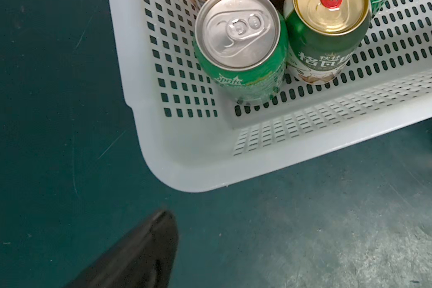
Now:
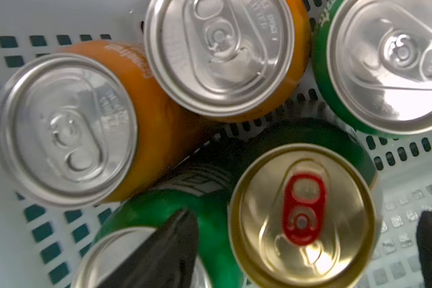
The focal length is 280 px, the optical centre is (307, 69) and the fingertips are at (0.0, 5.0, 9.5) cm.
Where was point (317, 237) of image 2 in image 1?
[338, 6]
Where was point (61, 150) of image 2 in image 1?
out of view
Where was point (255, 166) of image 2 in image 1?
out of view
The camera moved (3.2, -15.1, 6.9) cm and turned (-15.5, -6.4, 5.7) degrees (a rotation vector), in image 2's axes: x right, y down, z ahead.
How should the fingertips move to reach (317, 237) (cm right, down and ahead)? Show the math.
Match in image 1: (338, 6)
Lens distortion: small
Corrected for the turn = (338, 6) rotated by (15.5, 6.4, -5.7) degrees = (364, -88)
Disparity in y = -88 − 237 = -325 px
Pixels from centre = -88 − 69 = -157 px
Depth = (focal length × move down − pixels from centre × move ahead) ÷ disparity = (280 × (-15.1) − (-157) × 6.9) ÷ (-325) = (-4228 − (-1083.3)) ÷ (-325) = -3144.7 ÷ (-325) = 9.7 cm
Right of the camera ≈ 0.3 cm
Down from the camera ≈ 5.5 cm
Offset = (right, down, depth) − fingertips = (0.3, 5.5, 9.7) − (0.0, 5.0, 9.5) = (0.3, 0.5, 0.2) cm
Would closing now pinch that exact spot? yes
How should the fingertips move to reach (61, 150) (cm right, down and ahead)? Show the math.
Match in image 1: out of view, so can't triangulate
Depth by eye ≈ 10.3 cm
Right of the camera ≈ -9.1 cm
Down from the camera ≈ 2.8 cm
Offset = (right, down, depth) − fingertips = (-9.1, 2.8, 10.3) − (0.0, 5.0, 9.5) = (-9.1, -2.2, 0.8) cm
Would closing now pinch that exact spot? no
